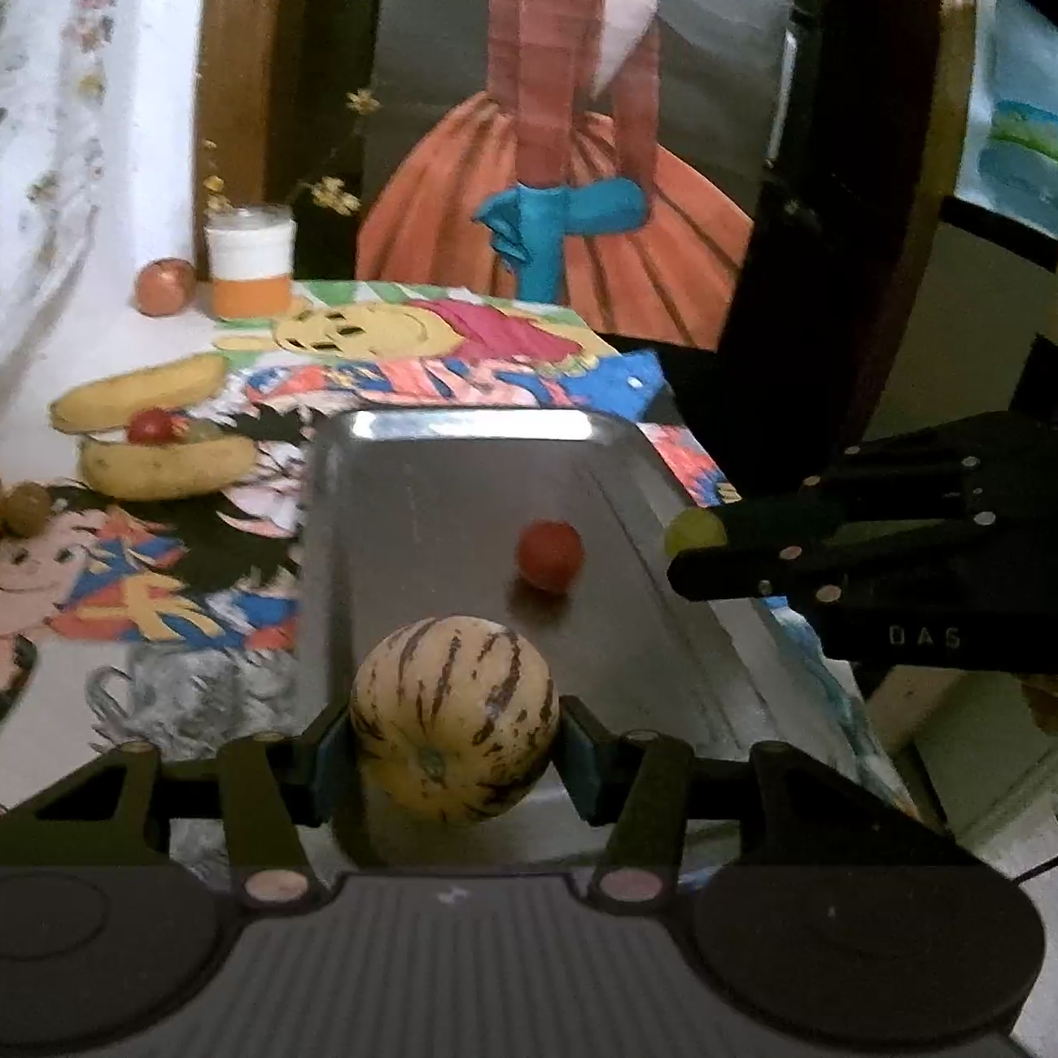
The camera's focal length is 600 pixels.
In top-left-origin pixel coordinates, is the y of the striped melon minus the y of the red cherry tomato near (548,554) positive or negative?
positive

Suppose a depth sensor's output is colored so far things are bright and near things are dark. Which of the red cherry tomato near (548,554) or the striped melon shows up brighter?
the red cherry tomato

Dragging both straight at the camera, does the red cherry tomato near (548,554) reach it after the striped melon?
yes

